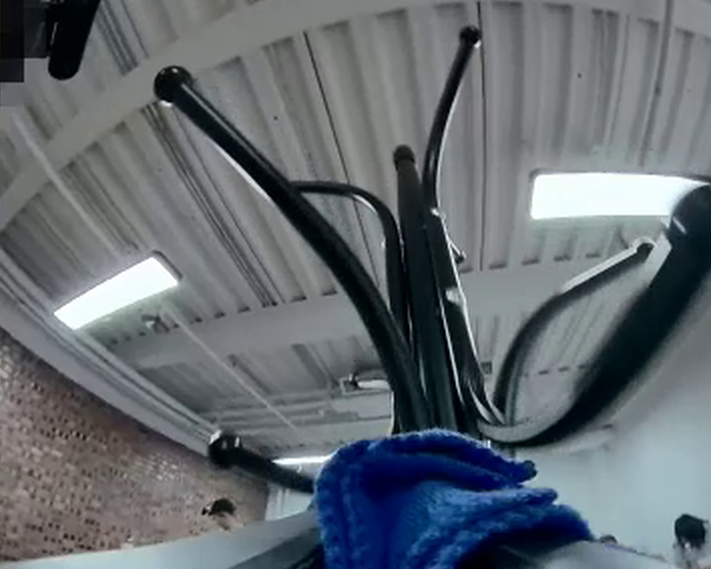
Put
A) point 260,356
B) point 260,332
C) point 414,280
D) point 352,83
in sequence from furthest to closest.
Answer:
point 260,356 > point 260,332 > point 352,83 > point 414,280

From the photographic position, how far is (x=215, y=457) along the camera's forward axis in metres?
0.15

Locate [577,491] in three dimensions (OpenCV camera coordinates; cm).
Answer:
(308.6, 276.5, 288.4)

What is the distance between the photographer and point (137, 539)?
6.870ft

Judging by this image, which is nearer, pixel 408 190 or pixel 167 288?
pixel 408 190

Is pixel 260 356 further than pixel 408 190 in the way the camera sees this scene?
Yes

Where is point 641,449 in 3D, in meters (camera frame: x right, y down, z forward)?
(3.426, 1.806, 2.314)

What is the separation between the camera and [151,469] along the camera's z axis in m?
2.66

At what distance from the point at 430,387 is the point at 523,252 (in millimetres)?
2146

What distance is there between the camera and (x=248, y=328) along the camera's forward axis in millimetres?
2350

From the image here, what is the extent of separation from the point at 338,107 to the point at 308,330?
4.633ft

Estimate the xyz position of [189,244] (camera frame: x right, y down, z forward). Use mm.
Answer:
(-1140, -307, 2045)

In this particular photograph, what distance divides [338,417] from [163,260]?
99.16 inches

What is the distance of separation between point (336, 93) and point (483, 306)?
1517 millimetres

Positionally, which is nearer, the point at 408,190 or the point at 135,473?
the point at 408,190

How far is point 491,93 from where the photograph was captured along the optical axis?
1.34m

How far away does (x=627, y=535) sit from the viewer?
210.1cm

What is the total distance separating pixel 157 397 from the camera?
2669mm

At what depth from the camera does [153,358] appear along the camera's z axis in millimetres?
2468

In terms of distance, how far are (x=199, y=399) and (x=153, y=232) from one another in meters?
2.39

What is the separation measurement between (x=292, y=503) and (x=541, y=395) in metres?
4.00

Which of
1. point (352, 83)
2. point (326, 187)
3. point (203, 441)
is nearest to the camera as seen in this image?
point (326, 187)

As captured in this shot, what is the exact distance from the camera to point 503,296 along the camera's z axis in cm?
190.9
